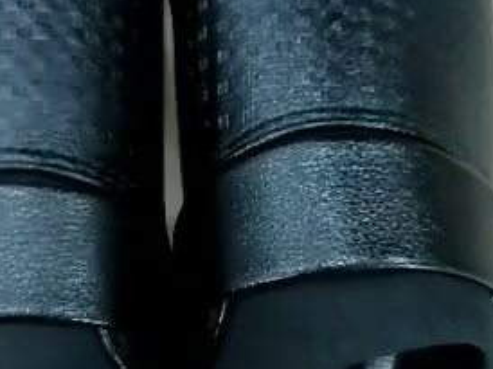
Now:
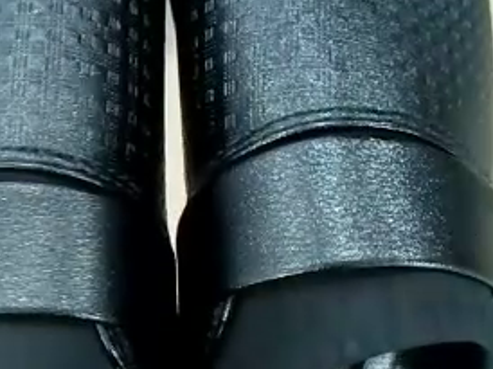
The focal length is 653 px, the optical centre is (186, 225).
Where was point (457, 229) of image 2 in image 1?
on the gripper
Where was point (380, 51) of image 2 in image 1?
moved
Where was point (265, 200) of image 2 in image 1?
moved
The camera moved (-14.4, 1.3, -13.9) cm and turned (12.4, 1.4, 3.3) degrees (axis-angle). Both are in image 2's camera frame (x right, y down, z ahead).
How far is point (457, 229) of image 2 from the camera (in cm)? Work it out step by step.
Same point in image 1: it moves with the camera, so can't triangulate
Depth ~ 10.4 cm
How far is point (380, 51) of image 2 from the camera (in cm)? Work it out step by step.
Same point in image 1: it moved, so can't triangulate
Depth ~ 11.0 cm
